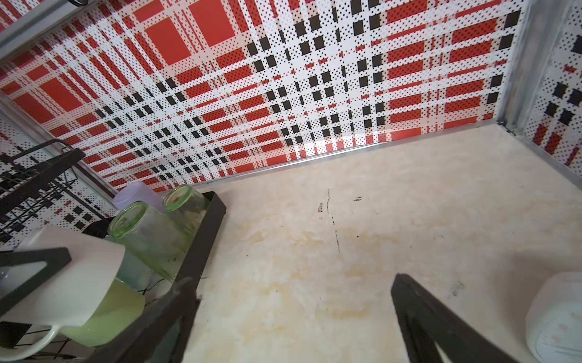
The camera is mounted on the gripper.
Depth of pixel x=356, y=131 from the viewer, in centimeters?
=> Approximately 54.9cm.
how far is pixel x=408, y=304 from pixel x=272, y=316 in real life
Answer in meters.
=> They're about 0.280m apart.
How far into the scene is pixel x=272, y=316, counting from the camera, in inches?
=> It's 12.2in away.
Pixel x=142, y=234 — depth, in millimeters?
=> The depth is 316mm.
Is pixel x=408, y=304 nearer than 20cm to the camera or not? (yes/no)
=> Yes.
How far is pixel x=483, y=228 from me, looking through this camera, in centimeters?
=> Its depth is about 30.0cm.
